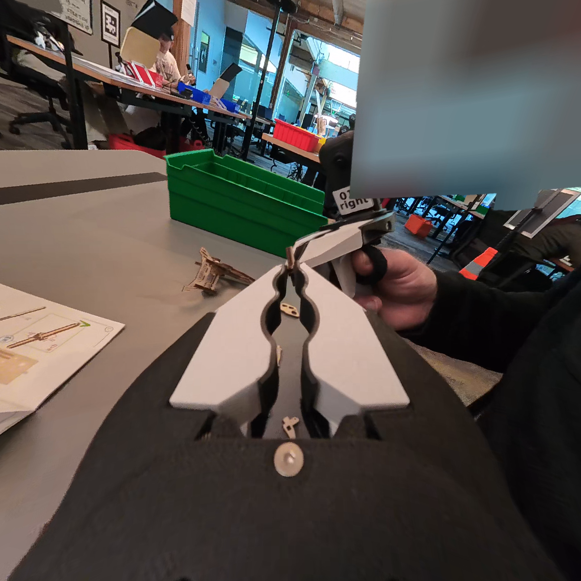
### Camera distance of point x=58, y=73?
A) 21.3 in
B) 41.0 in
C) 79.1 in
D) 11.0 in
C) 79.1 in

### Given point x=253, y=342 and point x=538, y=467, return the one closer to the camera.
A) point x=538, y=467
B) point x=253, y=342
B) point x=253, y=342

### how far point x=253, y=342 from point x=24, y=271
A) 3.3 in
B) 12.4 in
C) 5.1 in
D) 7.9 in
B) 12.4 in

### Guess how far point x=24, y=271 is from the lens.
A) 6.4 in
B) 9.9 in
B) 9.9 in

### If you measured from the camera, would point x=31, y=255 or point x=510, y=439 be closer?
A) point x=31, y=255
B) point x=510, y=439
B) point x=510, y=439

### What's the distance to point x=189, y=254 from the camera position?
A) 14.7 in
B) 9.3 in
A) 14.7 in

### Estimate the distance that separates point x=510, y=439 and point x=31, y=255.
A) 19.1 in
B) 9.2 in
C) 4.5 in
A) 19.1 in

